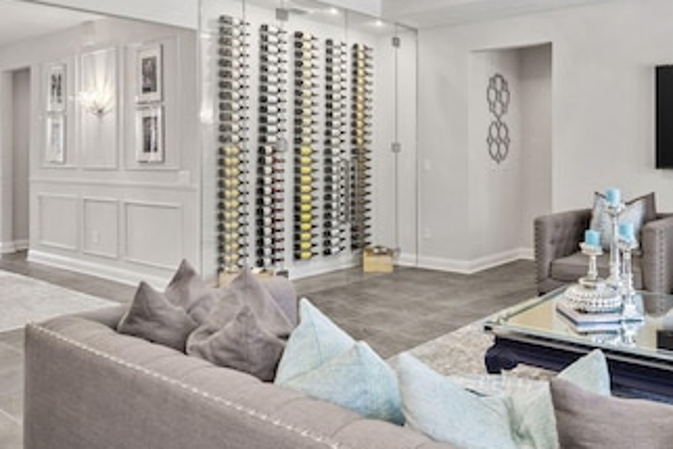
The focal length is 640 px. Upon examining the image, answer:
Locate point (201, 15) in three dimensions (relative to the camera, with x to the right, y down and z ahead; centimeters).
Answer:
(-110, -176, 537)

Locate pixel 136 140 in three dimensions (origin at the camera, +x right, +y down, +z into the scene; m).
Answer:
(-1.91, -0.84, 6.48)

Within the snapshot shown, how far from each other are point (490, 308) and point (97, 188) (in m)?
4.33

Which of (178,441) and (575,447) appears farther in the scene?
(178,441)

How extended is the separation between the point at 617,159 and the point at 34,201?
21.5 feet

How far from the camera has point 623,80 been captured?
519cm

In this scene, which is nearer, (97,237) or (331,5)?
(331,5)

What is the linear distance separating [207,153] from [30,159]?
13.8ft

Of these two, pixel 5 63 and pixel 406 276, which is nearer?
pixel 406 276

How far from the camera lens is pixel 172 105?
6.08 m

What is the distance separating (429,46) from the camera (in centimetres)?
668

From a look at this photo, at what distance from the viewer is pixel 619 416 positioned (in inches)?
38.3

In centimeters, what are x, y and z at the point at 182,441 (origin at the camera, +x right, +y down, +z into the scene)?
(-30, 44, 141)

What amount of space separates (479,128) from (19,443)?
493 centimetres

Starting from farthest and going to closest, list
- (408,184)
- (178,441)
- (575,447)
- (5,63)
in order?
(5,63) → (408,184) → (178,441) → (575,447)

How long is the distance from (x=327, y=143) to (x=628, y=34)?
112 inches

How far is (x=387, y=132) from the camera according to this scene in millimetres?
6596

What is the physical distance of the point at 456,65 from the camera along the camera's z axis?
6.44 m

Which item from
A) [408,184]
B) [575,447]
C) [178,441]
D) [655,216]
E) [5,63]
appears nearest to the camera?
[575,447]

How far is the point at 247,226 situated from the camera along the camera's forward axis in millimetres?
5409

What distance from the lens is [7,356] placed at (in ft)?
13.9

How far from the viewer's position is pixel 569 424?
1.00m

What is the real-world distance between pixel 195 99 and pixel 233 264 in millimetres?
1600
